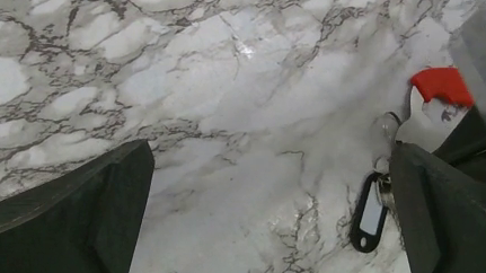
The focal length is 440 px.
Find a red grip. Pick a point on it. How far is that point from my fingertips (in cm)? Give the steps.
Where the fingertips would meet: pixel (270, 154), depth ~ 14.9 cm
Red grip: pixel (442, 84), depth ~ 30.9 cm
Forward = object depth - fingertip depth = 30.9 - 14.9 = 16.0 cm
Right of the fingertips ~ 11.4 cm
Down from the fingertips ~ -2.9 cm
Total distance = sqrt(forward**2 + right**2 + down**2) = sqrt(16.0**2 + 11.4**2 + (-2.9)**2) = 19.9 cm
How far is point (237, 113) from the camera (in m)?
0.242
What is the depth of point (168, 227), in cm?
21.5
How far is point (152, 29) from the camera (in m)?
0.231
